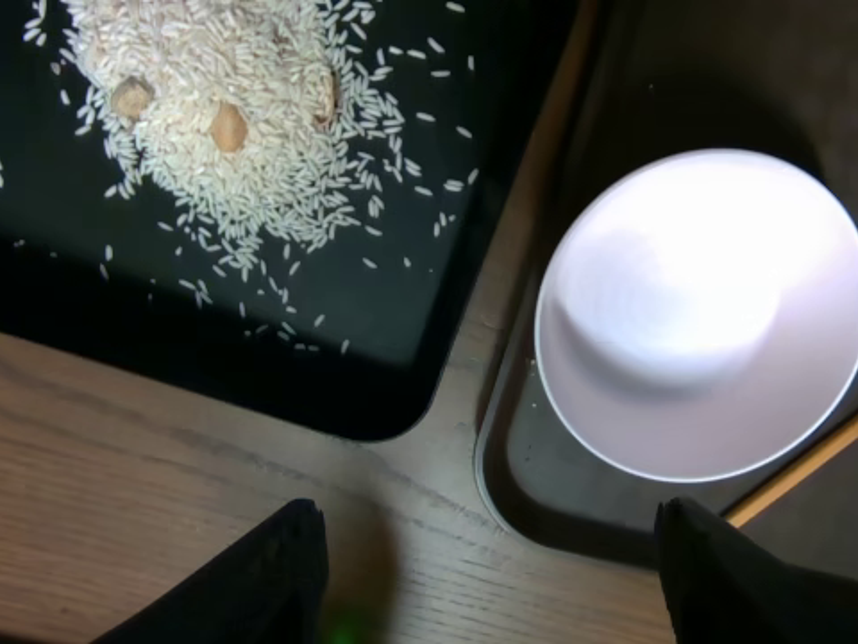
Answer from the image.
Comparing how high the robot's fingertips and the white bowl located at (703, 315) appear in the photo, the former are lower.
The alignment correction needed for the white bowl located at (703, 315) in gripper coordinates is 9 cm right and 3 cm down.
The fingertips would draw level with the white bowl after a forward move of 15 cm.
